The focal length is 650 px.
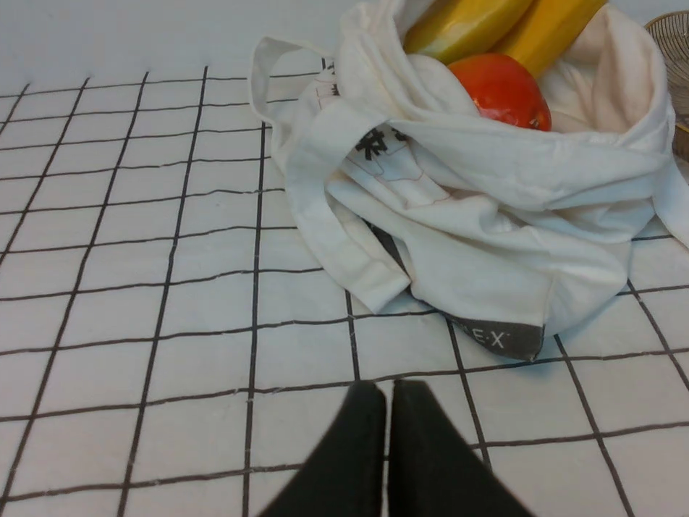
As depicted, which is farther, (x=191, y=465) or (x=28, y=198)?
(x=28, y=198)

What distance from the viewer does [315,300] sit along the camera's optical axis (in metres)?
0.334

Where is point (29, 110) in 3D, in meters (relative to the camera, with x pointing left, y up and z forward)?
(0.232, 0.109, 0.498)

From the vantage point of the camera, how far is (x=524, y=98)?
350 millimetres

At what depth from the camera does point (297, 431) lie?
0.905 feet

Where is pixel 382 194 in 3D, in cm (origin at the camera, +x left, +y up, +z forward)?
(-2.0, 3.3, 33.9)

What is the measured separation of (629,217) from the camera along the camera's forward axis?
339 mm

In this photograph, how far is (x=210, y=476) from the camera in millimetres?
262

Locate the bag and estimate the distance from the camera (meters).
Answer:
(488, 214), 0.321 meters

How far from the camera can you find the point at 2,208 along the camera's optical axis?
406 mm

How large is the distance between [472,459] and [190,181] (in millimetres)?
361

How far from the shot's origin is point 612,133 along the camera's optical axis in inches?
12.26

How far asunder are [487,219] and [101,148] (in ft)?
0.907

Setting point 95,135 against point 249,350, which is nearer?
point 249,350

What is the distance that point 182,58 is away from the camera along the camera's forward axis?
535mm

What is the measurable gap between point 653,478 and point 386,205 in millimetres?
174

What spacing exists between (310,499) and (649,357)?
263mm

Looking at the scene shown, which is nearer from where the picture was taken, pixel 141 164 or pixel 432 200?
pixel 432 200
